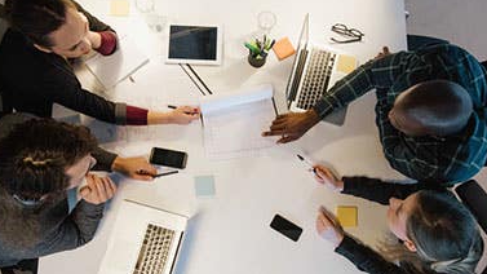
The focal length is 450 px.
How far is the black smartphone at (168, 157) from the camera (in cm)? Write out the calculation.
Edges: (149, 155), (187, 161)
Actual span across the line of sight ~ 13.6 cm
Apparent span = sqrt((187 - 149)**2 + (161 - 155)**2) = 38 px
Distance = focal length * actual span / apparent span = 450 * 13.6 / 38 = 161.1 cm
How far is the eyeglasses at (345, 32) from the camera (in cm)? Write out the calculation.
Edges: (330, 31), (364, 33)
Actual span across the line of sight ~ 12.9 cm
Apparent span = sqrt((364 - 330)**2 + (33 - 31)**2) = 34 px
Distance = focal length * actual span / apparent span = 450 * 12.9 / 34 = 170.7 cm
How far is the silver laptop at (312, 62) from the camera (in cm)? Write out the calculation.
Edges: (309, 18), (287, 106)
Actual span across the line of sight ~ 33.4 cm
Apparent span = sqrt((309 - 287)**2 + (106 - 18)**2) = 91 px
Distance = focal length * actual span / apparent span = 450 * 33.4 / 91 = 165.2 cm
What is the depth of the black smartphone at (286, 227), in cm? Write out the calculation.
Edges: (272, 219), (300, 236)
Actual span across the line of sight ~ 11.7 cm
Apparent span = sqrt((300 - 272)**2 + (236 - 219)**2) = 33 px
Distance = focal length * actual span / apparent span = 450 * 11.7 / 33 = 159.5 cm
